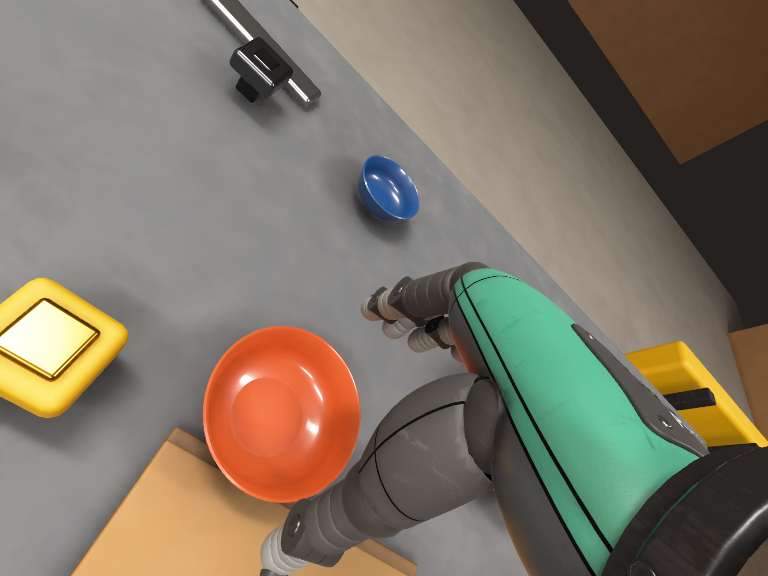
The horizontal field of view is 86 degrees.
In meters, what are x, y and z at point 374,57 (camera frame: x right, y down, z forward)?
(-0.053, -1.278, 2.262)

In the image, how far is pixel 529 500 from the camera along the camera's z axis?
0.074 m

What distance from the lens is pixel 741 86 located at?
7462 millimetres

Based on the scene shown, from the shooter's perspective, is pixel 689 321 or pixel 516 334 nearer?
pixel 516 334

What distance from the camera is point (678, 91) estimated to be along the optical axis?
781.1 cm

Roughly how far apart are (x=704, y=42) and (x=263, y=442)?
10018 millimetres

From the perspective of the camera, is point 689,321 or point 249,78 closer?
point 249,78

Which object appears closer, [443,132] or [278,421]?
[278,421]

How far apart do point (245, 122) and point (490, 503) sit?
17.60 inches

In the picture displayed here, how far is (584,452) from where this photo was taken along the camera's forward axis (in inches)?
2.84

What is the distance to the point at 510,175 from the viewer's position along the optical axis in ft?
9.296

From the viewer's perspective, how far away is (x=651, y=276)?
4.107 metres

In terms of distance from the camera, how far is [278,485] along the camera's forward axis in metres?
0.268

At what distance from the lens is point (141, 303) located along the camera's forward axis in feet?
0.906

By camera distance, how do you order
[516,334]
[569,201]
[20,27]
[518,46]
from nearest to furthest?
[516,334] < [20,27] < [569,201] < [518,46]

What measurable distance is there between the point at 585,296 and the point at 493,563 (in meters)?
2.818

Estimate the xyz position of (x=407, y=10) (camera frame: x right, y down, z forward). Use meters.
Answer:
(0.160, -1.890, 2.780)

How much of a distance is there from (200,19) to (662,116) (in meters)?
10.186

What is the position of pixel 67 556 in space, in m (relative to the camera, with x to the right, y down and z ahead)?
(-0.163, 0.138, 0.210)

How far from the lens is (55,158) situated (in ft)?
0.906

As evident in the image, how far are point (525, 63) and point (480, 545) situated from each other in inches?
184.76

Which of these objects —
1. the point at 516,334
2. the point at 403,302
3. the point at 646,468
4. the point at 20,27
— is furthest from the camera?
the point at 20,27

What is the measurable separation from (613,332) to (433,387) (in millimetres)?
3295
